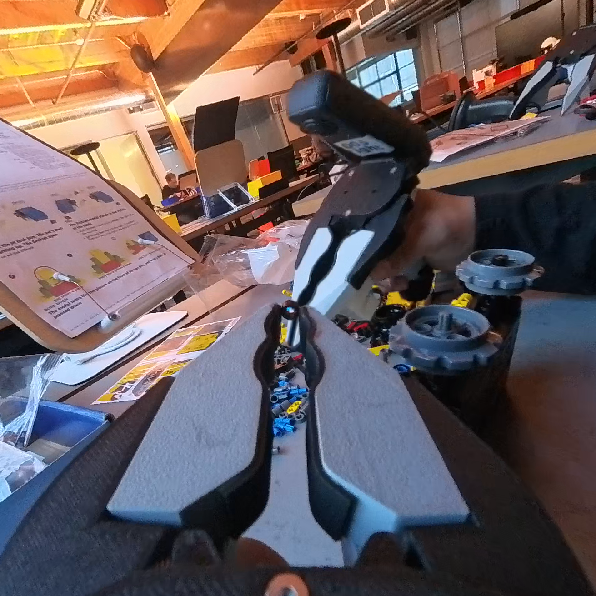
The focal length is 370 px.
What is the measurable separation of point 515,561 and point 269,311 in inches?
3.59

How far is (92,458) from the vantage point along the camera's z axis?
0.227ft

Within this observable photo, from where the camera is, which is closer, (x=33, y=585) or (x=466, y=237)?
(x=33, y=585)

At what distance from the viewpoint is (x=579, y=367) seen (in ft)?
0.763

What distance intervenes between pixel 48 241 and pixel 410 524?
0.586 metres

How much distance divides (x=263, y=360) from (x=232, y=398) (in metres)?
0.018

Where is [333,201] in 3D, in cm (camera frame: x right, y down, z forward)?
(2.9, -7.6, 31.5)

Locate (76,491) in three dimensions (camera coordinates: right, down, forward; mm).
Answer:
(-41, 36, 62)

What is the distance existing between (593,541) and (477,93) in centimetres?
541.5

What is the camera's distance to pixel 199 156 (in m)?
1.989

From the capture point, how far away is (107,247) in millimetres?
569

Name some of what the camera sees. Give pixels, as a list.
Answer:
- thin dark pin (292, 322)

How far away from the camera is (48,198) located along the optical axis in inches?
22.03

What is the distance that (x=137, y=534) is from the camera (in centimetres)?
5.6

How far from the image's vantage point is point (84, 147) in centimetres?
506.4

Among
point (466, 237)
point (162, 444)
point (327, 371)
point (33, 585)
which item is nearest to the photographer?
point (33, 585)

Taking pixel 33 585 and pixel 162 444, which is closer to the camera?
pixel 33 585

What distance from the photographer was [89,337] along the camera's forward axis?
0.454 metres
